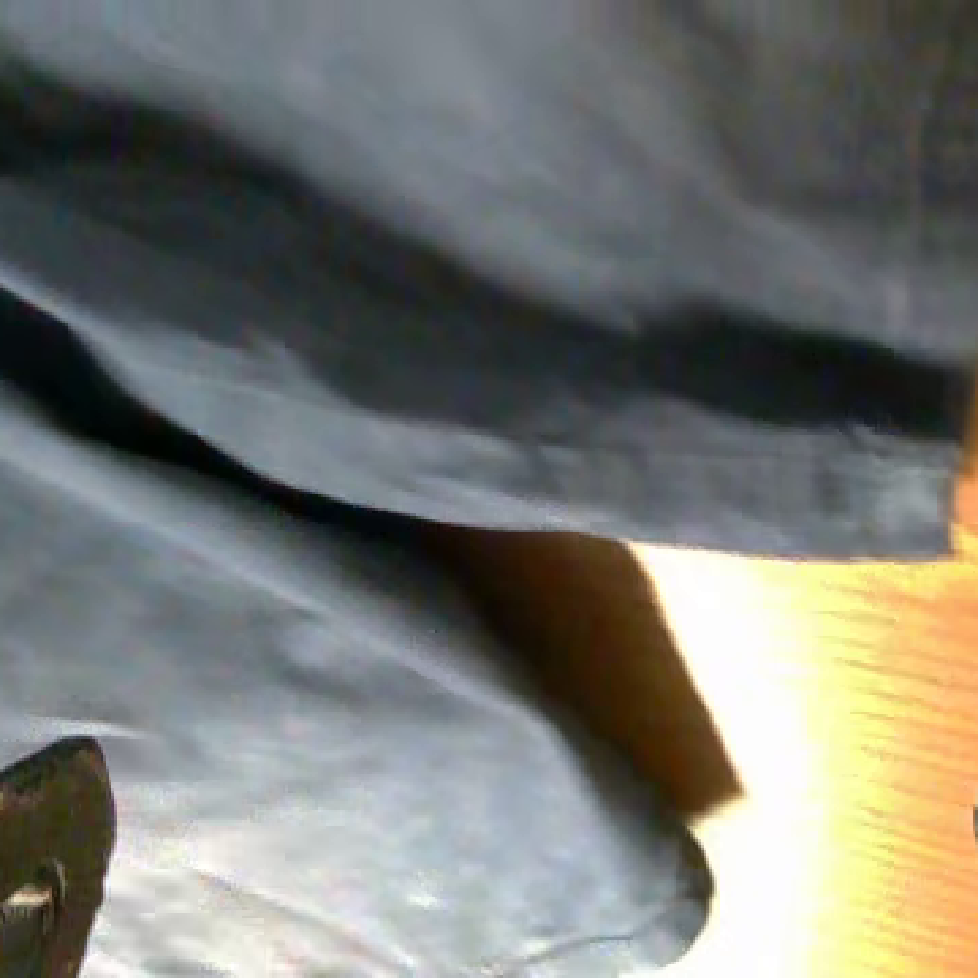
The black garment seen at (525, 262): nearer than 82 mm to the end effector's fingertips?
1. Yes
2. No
2. No
